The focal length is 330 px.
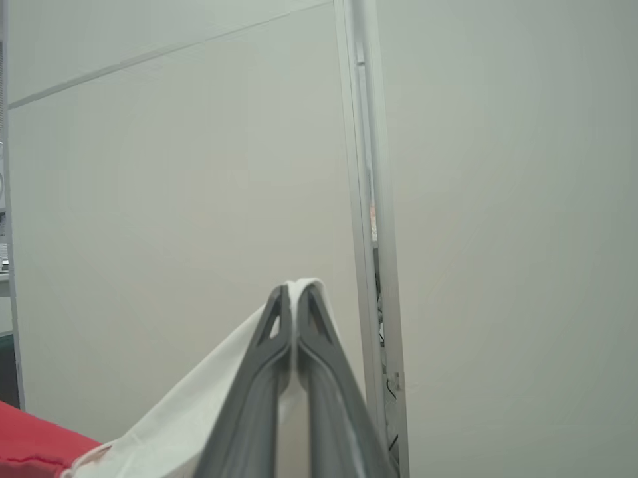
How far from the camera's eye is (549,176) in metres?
0.569

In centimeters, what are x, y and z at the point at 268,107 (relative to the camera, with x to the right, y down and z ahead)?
(-10.5, -26.9, 68.9)

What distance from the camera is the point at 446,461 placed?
1.867 ft

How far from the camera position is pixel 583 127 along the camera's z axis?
1.825 ft

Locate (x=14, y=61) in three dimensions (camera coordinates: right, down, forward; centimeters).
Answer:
(-86.0, -50.9, 86.5)

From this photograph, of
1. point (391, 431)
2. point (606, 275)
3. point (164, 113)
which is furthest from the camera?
point (164, 113)

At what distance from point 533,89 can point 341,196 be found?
355 mm

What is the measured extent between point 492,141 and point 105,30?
91.4 cm

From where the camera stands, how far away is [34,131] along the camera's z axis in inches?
33.66

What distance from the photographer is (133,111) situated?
77.5cm

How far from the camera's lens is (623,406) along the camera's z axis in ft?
1.669

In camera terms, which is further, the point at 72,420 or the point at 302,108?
the point at 72,420

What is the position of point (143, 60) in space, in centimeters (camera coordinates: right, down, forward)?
(-41.6, -42.4, 76.7)

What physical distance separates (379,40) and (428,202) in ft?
1.047

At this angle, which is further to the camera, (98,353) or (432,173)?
(98,353)

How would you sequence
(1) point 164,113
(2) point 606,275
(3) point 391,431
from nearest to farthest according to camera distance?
(2) point 606,275, (3) point 391,431, (1) point 164,113

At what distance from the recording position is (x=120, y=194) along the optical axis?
30.43 inches

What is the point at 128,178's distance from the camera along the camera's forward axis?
2.524 feet

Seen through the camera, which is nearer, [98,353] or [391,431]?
[391,431]

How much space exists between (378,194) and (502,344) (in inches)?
13.30

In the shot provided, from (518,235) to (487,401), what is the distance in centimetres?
28.9

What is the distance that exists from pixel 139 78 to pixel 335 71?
0.483 meters

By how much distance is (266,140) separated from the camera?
689mm
